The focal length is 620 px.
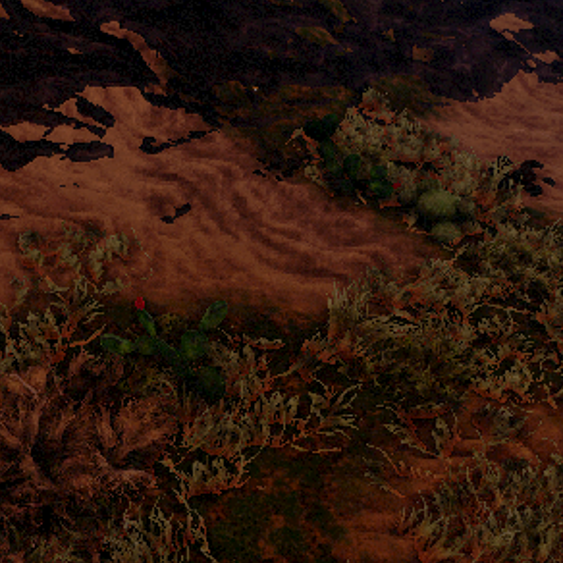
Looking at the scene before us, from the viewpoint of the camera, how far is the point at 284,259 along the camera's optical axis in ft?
14.0

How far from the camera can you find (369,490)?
2576 millimetres

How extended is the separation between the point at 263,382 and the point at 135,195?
197cm

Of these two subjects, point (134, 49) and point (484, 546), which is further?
point (134, 49)

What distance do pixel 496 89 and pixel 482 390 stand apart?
6153mm

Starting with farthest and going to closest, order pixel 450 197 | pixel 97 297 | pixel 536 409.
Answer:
pixel 450 197 > pixel 97 297 > pixel 536 409

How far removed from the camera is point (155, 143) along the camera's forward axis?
5087mm

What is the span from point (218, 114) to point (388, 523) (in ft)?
14.1

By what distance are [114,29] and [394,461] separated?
4745mm

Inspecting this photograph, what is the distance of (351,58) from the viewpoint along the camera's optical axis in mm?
7429

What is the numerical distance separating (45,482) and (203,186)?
117 inches

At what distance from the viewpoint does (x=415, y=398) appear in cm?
317

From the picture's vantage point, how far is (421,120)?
7246 millimetres

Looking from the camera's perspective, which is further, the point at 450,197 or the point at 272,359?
the point at 450,197

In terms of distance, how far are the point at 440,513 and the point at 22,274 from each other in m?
2.60

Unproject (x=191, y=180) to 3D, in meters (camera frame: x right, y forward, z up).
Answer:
(-0.72, 4.83, 0.75)

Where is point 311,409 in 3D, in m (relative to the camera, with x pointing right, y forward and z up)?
(0.13, 2.87, -0.61)

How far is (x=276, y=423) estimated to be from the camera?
2.91 m

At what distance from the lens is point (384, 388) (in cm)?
321

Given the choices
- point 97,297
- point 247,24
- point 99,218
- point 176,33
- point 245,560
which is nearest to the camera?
point 245,560

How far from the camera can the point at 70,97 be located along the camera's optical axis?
5.02m

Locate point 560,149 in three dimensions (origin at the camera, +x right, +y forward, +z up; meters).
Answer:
(2.86, 7.18, 1.32)
